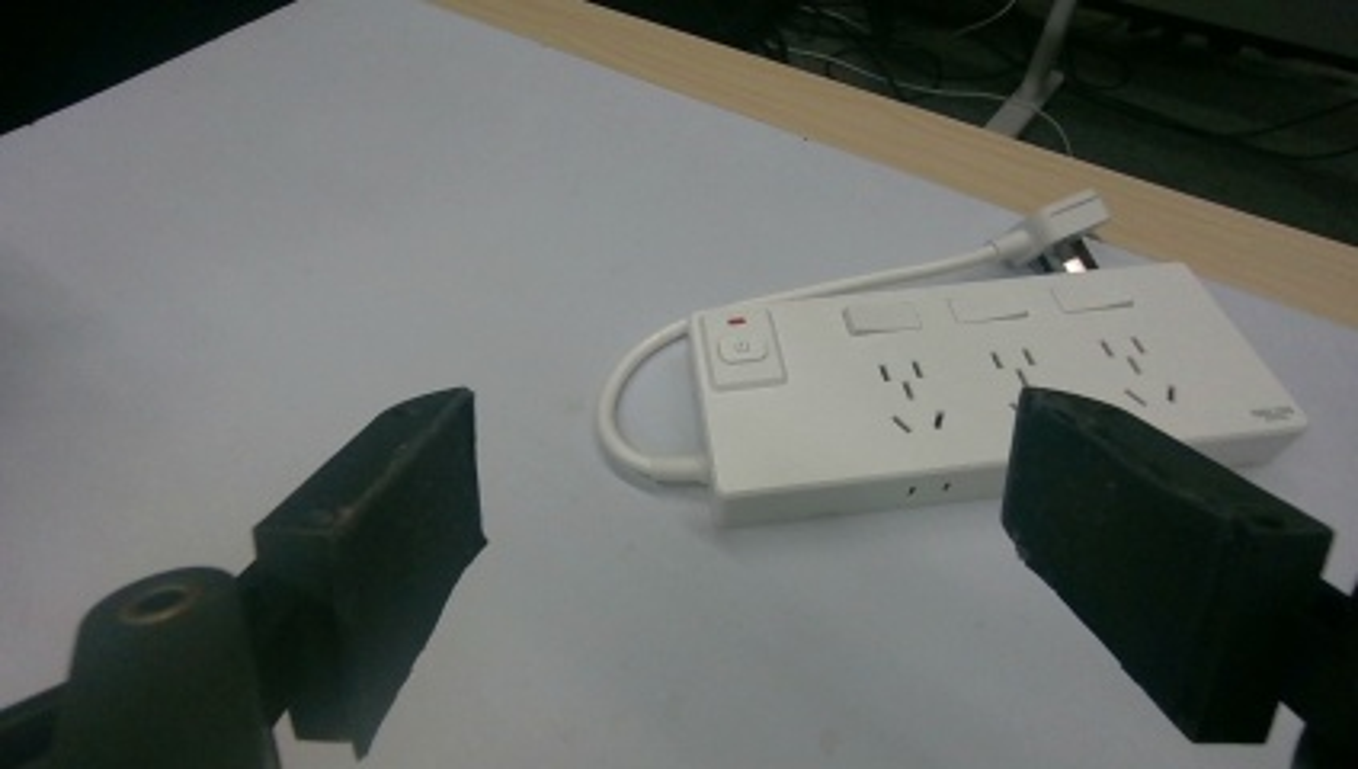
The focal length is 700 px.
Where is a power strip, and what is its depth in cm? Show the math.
Pixel: (859, 386)
Endpoints: (701, 418), (1256, 362)
Size in pixels = √((1256 - 701)² + (418 - 362)²) = 558 px
True size ≈ 21.0 cm
Depth = focal length × true size / size in pixels = 700 × 21.0 / 558 = 26.3 cm
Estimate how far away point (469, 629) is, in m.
0.234
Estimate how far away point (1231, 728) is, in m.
0.067
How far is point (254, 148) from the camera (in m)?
0.405
